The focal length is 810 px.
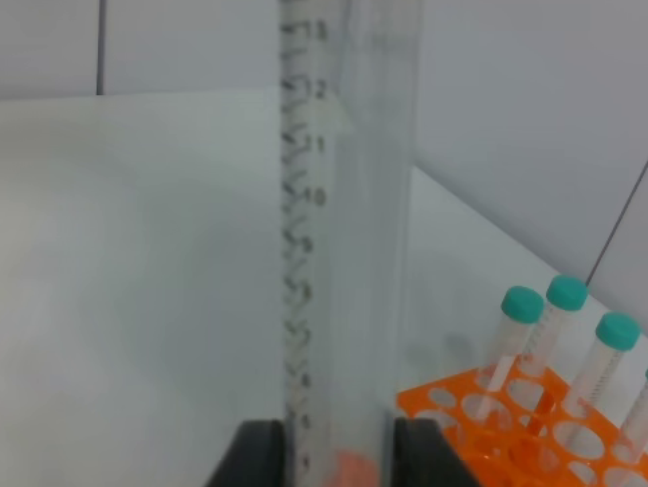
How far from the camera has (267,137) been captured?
0.822 meters

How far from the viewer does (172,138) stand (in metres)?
0.774

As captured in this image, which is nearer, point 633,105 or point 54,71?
point 633,105

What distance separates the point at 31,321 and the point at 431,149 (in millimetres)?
443

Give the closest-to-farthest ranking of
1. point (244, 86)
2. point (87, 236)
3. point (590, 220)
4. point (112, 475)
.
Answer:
point (112, 475) → point (87, 236) → point (590, 220) → point (244, 86)

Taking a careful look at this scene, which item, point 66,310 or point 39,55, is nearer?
point 66,310

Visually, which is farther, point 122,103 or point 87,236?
point 122,103

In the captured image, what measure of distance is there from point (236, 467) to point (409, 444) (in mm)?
23

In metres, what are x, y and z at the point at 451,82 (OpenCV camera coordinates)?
(0.119, -0.151, 0.777)

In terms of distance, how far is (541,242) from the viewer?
730mm

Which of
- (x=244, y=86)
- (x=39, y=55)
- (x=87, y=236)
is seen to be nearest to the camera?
(x=87, y=236)

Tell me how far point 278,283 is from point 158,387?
0.147 meters

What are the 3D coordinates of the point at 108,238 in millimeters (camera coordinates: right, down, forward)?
(-163, -4, 614)

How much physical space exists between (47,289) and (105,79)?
333mm

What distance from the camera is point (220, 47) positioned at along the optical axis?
860 millimetres

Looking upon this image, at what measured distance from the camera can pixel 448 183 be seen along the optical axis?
0.807 metres

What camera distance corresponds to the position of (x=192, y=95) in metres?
0.867

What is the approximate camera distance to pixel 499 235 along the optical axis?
0.757 m

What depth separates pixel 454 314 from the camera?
631mm

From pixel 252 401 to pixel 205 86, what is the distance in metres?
0.471

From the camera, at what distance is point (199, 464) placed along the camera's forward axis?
0.450 m

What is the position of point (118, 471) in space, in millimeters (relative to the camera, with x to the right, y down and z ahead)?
(-110, 122, 435)

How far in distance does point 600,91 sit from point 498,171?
0.128 m
